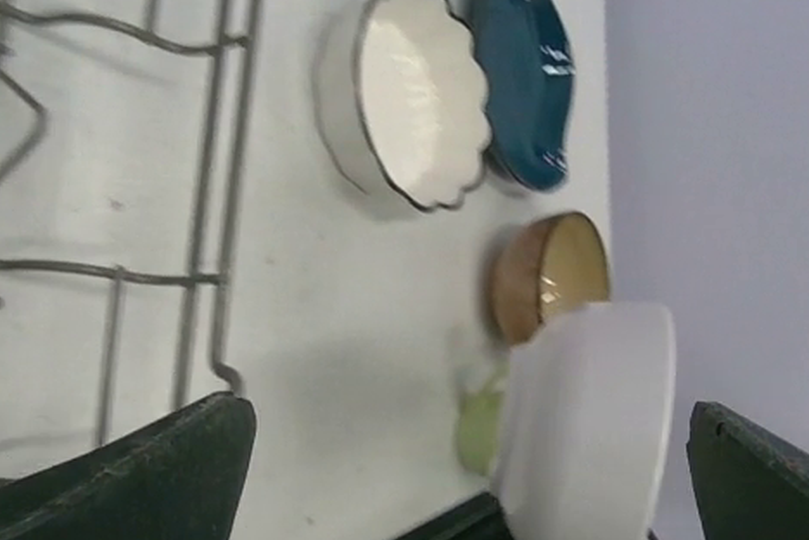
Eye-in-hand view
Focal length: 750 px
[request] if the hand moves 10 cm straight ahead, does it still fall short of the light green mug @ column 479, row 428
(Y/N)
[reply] Y
